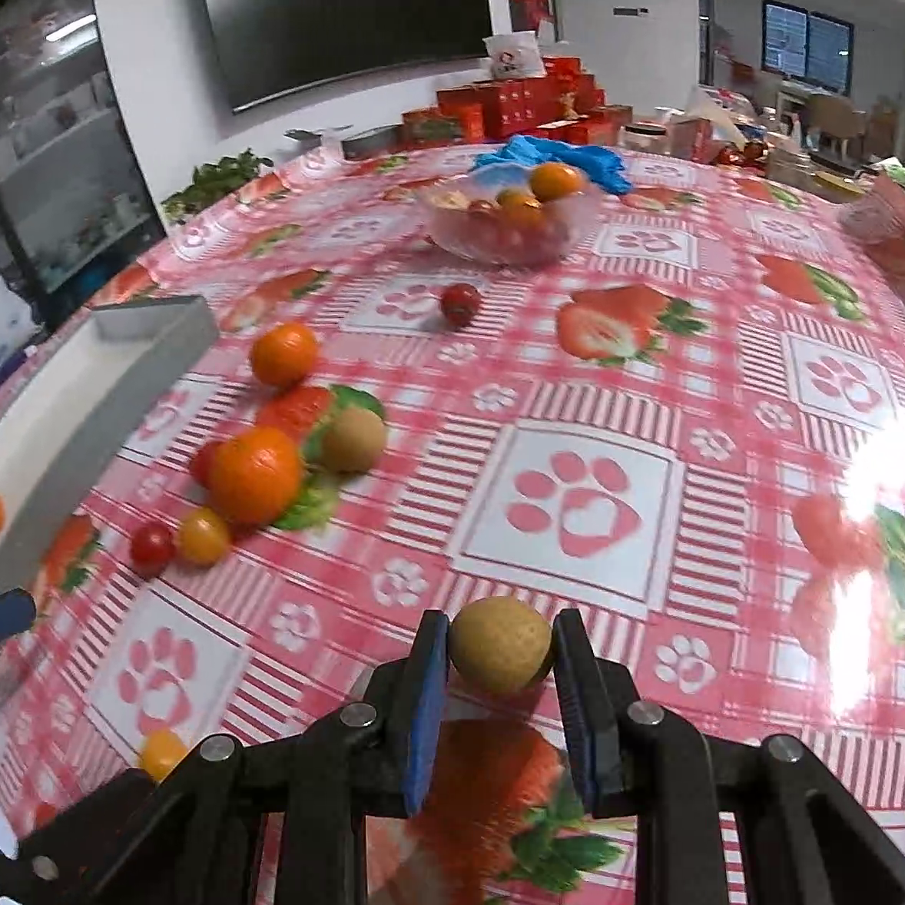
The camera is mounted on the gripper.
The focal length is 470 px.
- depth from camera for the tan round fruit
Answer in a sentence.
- It's 10.5 cm away.
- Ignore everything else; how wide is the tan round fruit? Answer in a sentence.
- I'd put it at 2.4 cm.
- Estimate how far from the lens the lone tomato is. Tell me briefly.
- Somewhere near 23.2 cm.
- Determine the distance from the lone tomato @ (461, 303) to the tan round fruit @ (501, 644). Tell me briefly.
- Close to 18.9 cm.
